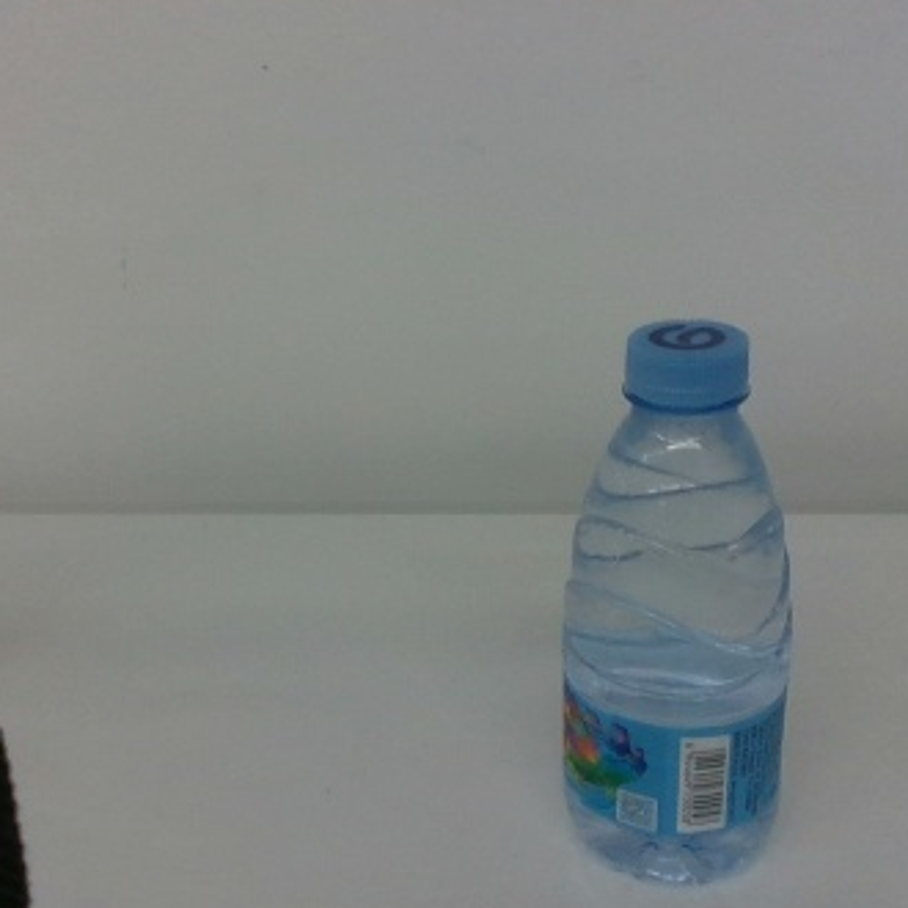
Please, the length of the bottle at <678, 595>?
Answer:
163 mm.
Do you know how wide the bottle at <678, 595> is?
Answer:
61 mm.
